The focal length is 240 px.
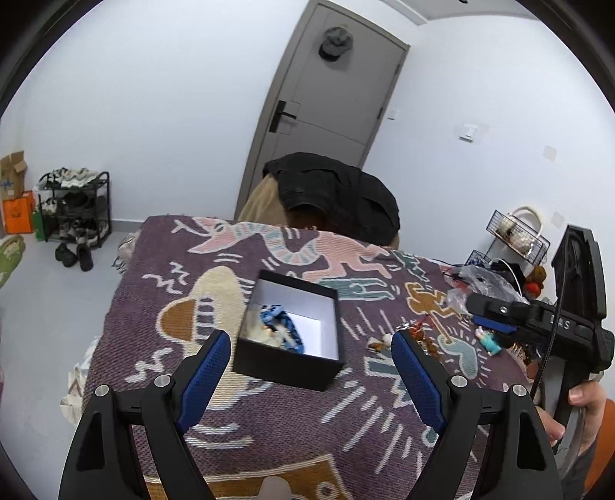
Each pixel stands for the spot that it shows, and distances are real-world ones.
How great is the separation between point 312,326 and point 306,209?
42.9cm

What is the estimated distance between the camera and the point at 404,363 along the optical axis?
0.090 m

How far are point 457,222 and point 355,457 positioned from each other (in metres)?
1.156

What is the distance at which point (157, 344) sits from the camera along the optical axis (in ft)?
0.675

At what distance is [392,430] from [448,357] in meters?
0.203

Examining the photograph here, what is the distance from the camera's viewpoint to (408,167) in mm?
1317

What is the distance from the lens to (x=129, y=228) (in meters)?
1.406

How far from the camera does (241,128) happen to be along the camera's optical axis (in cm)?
131.8

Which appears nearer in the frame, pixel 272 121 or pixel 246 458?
pixel 246 458

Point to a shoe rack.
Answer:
(75,208)

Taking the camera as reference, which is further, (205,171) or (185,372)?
(205,171)

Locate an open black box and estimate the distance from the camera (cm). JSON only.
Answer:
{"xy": [289, 339], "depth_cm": 27.1}

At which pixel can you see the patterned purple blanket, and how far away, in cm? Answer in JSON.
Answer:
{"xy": [269, 415], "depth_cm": 19.2}

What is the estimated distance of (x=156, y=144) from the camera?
1.157 metres

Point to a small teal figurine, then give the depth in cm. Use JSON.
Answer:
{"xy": [490, 340], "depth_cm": 38.6}

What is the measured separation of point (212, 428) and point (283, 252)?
13.37 inches

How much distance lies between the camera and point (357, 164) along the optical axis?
1736 mm

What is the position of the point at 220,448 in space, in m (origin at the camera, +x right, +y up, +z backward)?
(-0.076, -0.154, -0.147)

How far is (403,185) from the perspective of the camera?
1.360 metres

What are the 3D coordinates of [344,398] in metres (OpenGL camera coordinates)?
(0.040, -0.146, -0.234)

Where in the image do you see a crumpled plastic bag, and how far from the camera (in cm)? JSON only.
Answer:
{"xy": [481, 285], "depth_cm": 51.0}

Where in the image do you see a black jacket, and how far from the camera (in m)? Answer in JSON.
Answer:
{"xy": [334, 192], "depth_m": 0.707}

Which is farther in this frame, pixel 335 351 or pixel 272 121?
pixel 272 121
